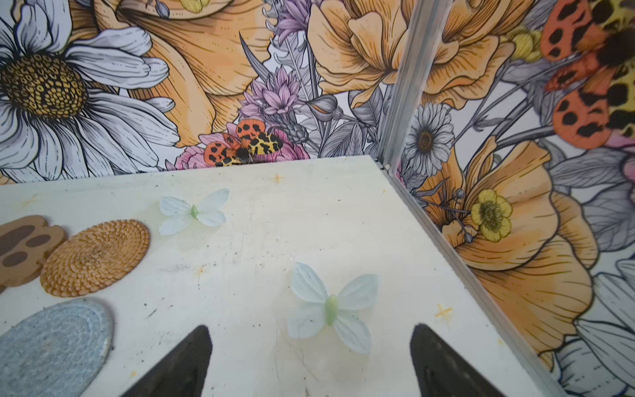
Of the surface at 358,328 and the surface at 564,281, the surface at 358,328 is lower.
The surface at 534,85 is one hundred seventy-seven millimetres above the tabletop.
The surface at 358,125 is forty-nine millimetres above the tabletop.
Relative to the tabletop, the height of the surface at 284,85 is one hundred twenty-three millimetres.
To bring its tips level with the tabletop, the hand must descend one hundred thirty-seven millimetres.
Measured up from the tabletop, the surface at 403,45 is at one hundred seventy-nine millimetres.
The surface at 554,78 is one hundred eighty-eight millimetres above the tabletop.
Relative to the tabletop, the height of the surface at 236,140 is thirty-four millimetres.
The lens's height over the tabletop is two hundred thirty-eight millimetres.
